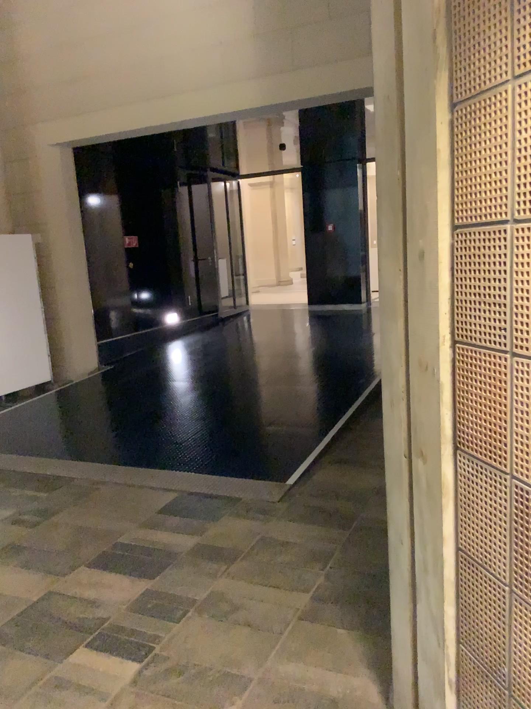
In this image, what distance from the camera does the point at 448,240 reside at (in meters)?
1.31

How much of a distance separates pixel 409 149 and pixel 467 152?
8.1 inches

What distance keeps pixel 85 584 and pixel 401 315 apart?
2.19 metres

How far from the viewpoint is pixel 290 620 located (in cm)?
249

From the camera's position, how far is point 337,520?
11.1 ft

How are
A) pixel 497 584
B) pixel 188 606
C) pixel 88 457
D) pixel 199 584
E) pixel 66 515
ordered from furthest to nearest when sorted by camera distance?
pixel 88 457 > pixel 66 515 > pixel 199 584 > pixel 188 606 > pixel 497 584

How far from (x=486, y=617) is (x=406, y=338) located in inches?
26.7

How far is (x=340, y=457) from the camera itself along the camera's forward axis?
4.40 m

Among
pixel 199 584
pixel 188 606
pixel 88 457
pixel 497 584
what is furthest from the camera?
pixel 88 457

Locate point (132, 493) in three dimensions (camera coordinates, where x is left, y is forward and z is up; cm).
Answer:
(90, 397, -94)

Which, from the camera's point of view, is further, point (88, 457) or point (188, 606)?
point (88, 457)

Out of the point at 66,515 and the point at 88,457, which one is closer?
the point at 66,515

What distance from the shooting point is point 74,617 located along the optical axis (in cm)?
261

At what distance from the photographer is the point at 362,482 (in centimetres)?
393

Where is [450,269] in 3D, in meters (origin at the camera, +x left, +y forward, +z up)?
(-0.41, 1.31, 0.19)

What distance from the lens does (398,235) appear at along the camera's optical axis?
151 centimetres

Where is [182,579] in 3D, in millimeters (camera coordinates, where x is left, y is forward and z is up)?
(407, 2855, -1094)

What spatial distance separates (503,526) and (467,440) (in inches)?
7.7

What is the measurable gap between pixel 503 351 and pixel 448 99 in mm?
549

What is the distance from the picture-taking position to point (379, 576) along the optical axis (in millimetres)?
2773

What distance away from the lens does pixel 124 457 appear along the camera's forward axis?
496 cm

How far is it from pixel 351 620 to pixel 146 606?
91cm
